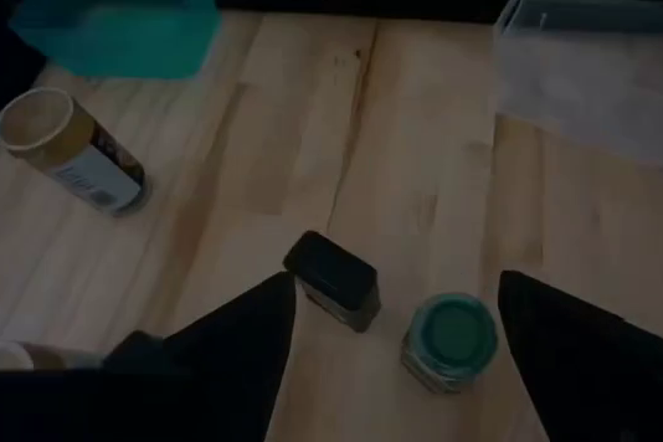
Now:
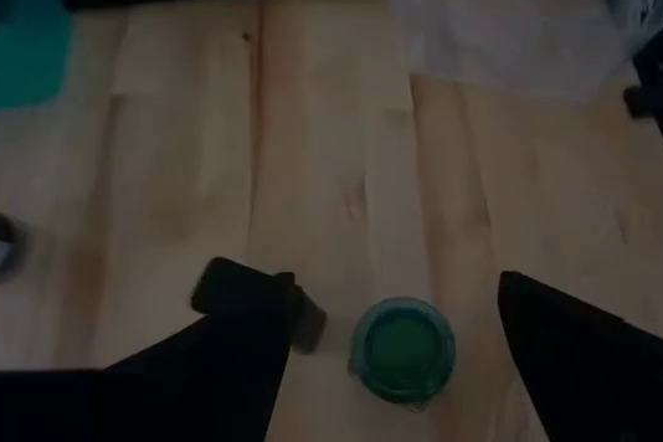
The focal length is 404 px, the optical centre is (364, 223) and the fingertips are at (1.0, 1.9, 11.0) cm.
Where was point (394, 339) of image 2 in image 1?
[450, 323]
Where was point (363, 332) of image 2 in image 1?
[424, 313]
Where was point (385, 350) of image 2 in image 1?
[440, 330]
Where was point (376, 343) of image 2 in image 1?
[435, 323]
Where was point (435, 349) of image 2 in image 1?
[480, 337]
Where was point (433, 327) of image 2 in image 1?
[482, 319]
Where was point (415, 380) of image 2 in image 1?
[460, 358]
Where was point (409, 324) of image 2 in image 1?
[462, 313]
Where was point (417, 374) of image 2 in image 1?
[463, 354]
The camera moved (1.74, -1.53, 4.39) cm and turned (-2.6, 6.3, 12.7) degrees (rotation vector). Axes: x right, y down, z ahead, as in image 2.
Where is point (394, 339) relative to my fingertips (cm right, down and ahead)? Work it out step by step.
Same point in image 1: (450, 323)
Lens distortion: small
Corrected for the turn = (450, 323) rotated by (2.6, -6.3, -12.7) degrees = (421, 286)
Parallax in y = 286 − 339 = -53 px
Pixels from centre = 286 − 223 = 63 px
Depth = (focal length × move down − pixels from centre × move ahead) / parallax = (404 × (-1.53) − 63 × 4.39) / (-53) = (-618.12 − 276.57) / (-53) = -894.69 / (-53) = 16.9 cm
Right of the camera = (x − centre x) × depth / focal length = (394 − 364) × 16.9 / 404 = 1.3 cm
Down from the camera = (y − centre y) × depth / focal length = (339 − 223) × 16.9 / 404 = 4.9 cm
From the fingertips = (right, down, depth) − fingertips = (1.3, 4.9, 16.9) − (1.0, 1.9, 11.0) = (0.3, 3.0, 5.9) cm
Is that point where the fingertips would close? no
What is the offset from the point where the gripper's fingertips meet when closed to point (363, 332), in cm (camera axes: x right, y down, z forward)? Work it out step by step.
Same point in image 1: (424, 313)
Lens distortion: small
Corrected for the turn = (424, 313) rotated by (2.6, -6.3, -12.7) degrees = (395, 283)
Parallax in y = 283 − 332 = -49 px
Pixels from centre = 283 − 223 = 60 px
Depth = (focal length × move down − pixels from centre × move ahead) / parallax = (404 × (-1.53) − 60 × 4.39) / (-49) = (-618.12 − 263.4) / (-49) = -881.52 / (-49) = 18.0 cm
Right of the camera = (x − centre x) × depth / focal length = (363 − 364) × 18.0 / 404 = 0.0 cm
Down from the camera = (y − centre y) × depth / focal length = (332 − 223) × 18.0 / 404 = 4.9 cm
From the fingertips = (right, down, depth) − fingertips = (0.0, 4.9, 18.0) − (1.0, 1.9, 11.0) = (-1.0, 3.0, 7.0) cm
Is that point where the fingertips would close? no
